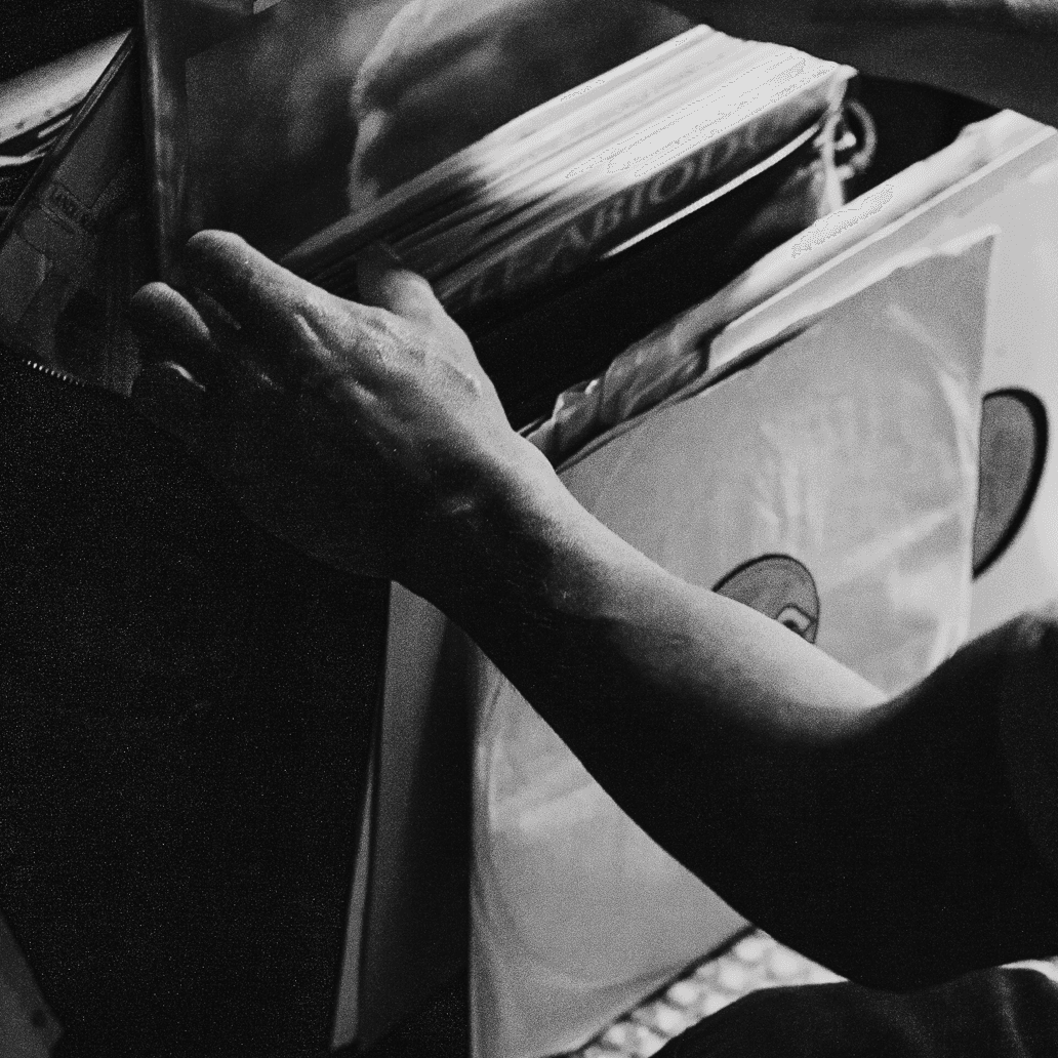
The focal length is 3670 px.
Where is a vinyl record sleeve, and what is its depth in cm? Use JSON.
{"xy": [773, 537], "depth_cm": 140.3}
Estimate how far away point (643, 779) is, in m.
1.082
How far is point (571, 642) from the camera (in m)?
1.090
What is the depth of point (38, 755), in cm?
130.4
